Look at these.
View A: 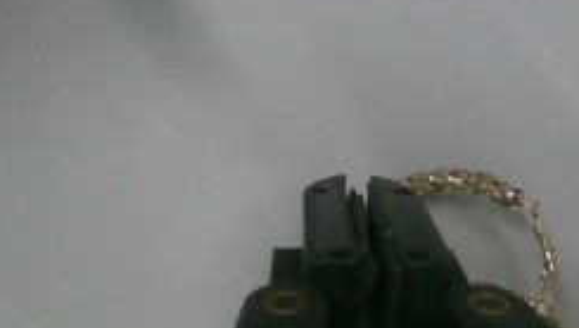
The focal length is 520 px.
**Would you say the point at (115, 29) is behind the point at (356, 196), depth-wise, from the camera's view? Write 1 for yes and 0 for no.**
1

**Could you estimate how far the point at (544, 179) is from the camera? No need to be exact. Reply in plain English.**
It's 121 mm away.

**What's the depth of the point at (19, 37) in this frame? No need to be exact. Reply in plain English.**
I'd estimate 155 mm.

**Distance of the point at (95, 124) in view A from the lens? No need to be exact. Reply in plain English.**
I'd say 137 mm.

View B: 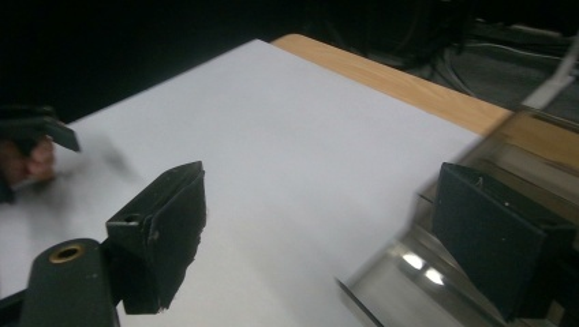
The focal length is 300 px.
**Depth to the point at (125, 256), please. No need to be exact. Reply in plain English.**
Looks like 62 mm.

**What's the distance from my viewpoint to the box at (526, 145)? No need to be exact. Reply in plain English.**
Roughly 249 mm from the viewpoint.

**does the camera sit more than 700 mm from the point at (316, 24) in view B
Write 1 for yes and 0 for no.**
1

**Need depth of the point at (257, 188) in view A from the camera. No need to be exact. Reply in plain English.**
124 mm, roughly.

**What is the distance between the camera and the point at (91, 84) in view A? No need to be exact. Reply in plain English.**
That's 144 mm.

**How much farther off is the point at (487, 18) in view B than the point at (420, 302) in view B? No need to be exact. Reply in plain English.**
1418 mm, approximately.

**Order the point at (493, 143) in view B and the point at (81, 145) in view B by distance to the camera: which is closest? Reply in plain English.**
The point at (493, 143) in view B, I think.

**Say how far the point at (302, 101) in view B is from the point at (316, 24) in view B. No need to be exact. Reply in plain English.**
Best guess: 1205 mm.

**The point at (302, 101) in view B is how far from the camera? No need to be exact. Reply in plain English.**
Looks like 453 mm.

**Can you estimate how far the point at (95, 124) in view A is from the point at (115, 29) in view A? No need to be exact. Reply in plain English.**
Just about 34 mm.

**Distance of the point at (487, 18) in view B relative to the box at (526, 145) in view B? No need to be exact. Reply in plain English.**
About 1863 mm, straight-line.

